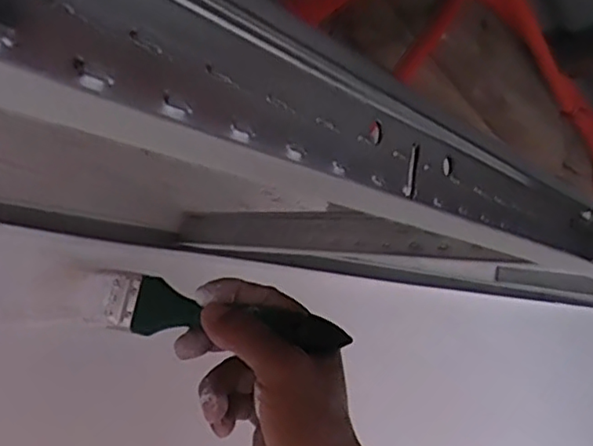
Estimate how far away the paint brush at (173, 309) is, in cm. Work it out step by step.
Opposite edges: (56, 292), (349, 334)
Actual span parallel to the image plane ~ 18.0 cm
Span in pixels = sqrt((349 - 56)**2 + (334 - 292)**2) = 296 px
Focal length ~ 610 px
Depth = focal length * actual span / span in pixels = 610 * 18.0 / 296 = 37.1 cm
